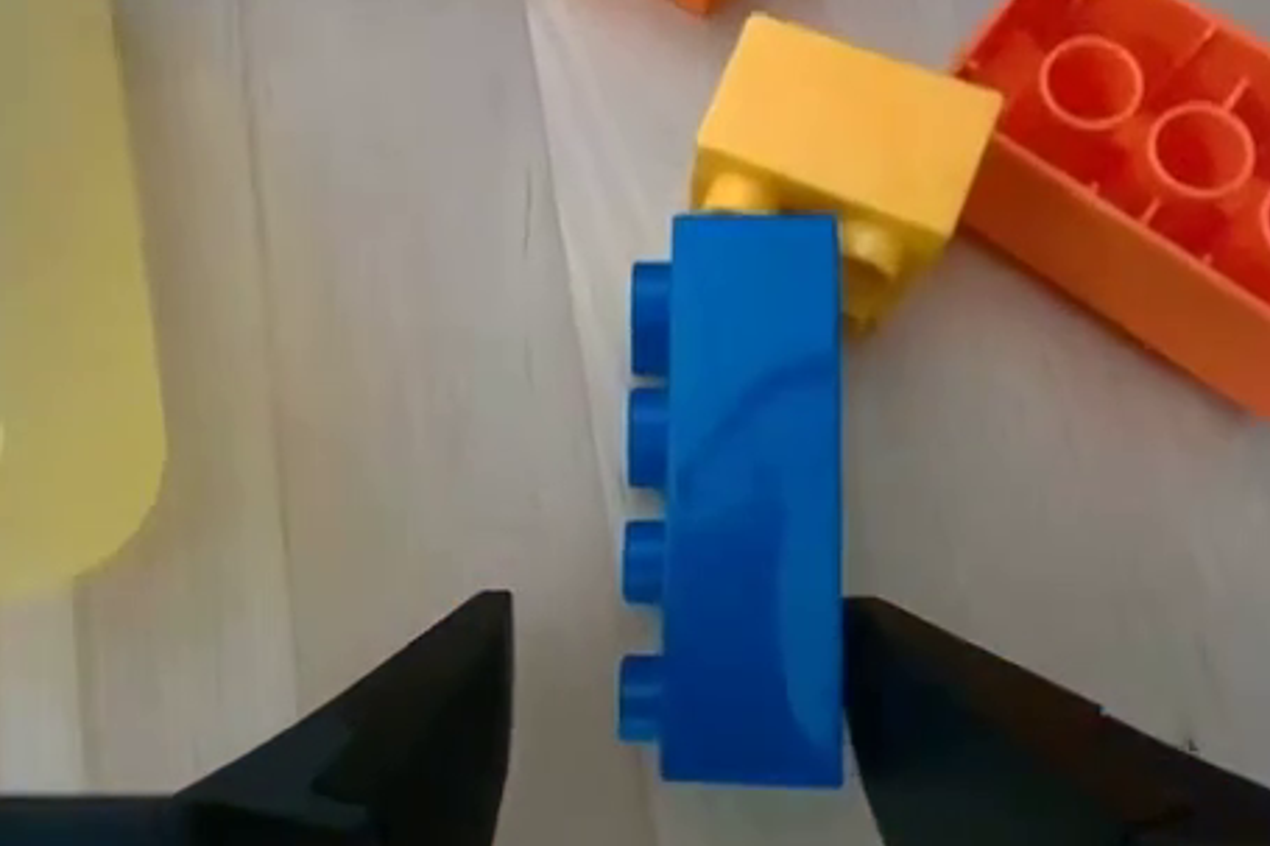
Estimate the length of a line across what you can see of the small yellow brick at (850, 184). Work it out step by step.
Physical size ≈ 3.2 cm
Endpoints: (699, 127), (954, 224)
Apparent size = √((954 - 699)² + (224 - 127)²) = 273 px
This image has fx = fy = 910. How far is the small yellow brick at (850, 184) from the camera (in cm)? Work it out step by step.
Distance from the camera = focal length × physical size / apparent size = 910 × 3.2 / 273 = 10.7 cm
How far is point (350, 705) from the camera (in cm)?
7.5
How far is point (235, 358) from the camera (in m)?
0.14
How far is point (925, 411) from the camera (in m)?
0.13
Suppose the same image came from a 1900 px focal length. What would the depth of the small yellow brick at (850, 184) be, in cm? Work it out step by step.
Distance from the camera = focal length × physical size / apparent size = 1900 × 3.2 / 273 = 22.3 cm
